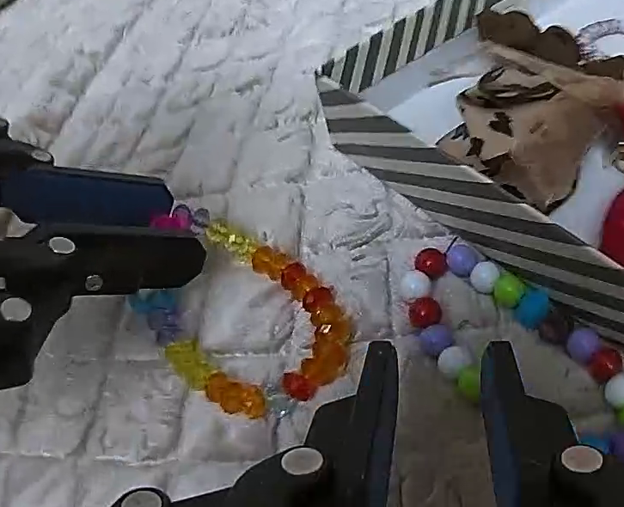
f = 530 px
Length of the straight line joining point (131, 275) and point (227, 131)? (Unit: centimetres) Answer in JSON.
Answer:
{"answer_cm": 11.1}
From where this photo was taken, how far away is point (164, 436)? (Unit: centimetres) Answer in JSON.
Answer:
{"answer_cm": 14.9}
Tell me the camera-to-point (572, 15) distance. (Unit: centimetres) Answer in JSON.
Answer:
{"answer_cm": 23.2}
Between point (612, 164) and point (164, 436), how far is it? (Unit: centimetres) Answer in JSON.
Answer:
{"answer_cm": 17.5}
